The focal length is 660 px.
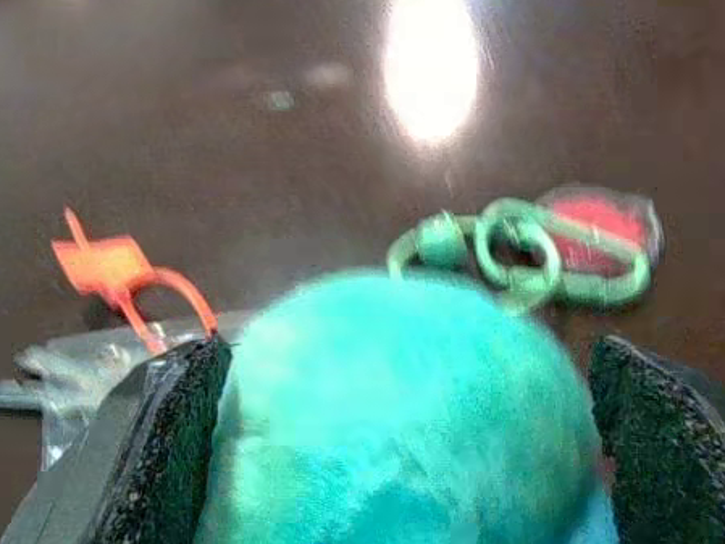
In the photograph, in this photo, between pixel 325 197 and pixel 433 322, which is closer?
pixel 433 322

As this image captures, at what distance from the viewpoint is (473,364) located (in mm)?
106

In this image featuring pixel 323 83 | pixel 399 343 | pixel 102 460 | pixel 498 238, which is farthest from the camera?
pixel 323 83

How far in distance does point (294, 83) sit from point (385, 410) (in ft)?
0.602

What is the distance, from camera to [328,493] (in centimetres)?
9.0

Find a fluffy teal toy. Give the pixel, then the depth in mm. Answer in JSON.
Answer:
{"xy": [396, 454], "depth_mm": 93}

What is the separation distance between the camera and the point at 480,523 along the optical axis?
0.306 feet

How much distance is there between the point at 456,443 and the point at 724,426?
35 millimetres

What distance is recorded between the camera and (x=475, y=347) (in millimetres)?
109

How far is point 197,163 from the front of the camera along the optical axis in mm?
222

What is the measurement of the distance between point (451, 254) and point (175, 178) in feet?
0.333

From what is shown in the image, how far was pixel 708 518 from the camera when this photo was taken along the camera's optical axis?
0.076 metres

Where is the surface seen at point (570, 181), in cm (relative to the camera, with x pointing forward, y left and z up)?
(18.9, -6.0, 2.6)

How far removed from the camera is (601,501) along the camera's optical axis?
4.39 inches

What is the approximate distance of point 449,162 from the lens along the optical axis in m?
0.204

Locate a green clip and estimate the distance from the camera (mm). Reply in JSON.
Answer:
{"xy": [501, 246], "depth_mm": 173}

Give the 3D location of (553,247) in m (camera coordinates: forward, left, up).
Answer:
(0.168, -0.049, 0.006)

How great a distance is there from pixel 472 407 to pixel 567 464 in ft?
0.067

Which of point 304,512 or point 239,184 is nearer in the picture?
point 304,512
